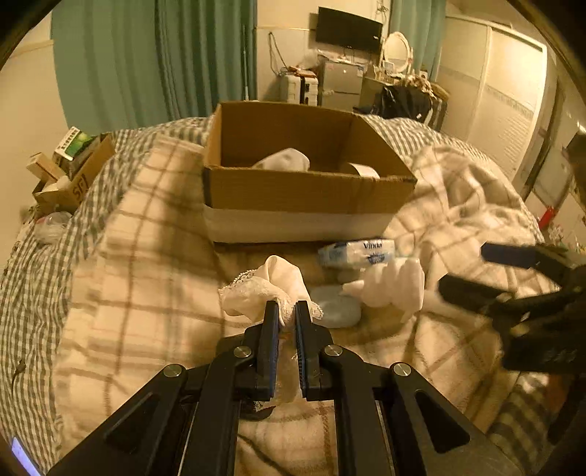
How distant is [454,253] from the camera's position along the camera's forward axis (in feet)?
0.67

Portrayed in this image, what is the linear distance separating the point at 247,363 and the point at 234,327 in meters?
0.14

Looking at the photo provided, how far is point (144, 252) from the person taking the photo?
19.0cm

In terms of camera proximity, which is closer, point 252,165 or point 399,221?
point 399,221

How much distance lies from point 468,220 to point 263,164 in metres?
0.32

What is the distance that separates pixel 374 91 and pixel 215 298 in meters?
2.37

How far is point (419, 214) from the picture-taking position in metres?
0.29

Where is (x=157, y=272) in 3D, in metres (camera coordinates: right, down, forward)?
(-0.120, 0.020, 0.190)

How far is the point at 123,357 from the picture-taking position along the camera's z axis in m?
0.14

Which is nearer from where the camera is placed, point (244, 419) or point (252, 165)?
point (244, 419)

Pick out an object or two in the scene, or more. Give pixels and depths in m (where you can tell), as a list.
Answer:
- open cardboard box (304, 194): 0.191 m
- white lace-edged cloth (267, 289)
- blue-and-white Vinda tissue pack (357, 253): 0.180 m
- pale round lid (335, 309): 0.191 m

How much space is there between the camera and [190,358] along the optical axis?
16.5cm

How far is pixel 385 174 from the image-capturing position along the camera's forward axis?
0.841 feet

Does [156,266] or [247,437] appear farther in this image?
[156,266]

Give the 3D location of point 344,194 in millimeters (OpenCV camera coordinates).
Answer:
(55, -51, 197)

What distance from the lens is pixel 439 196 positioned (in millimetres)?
298

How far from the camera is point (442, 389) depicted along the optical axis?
0.11 m

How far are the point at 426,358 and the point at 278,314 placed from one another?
12.3cm
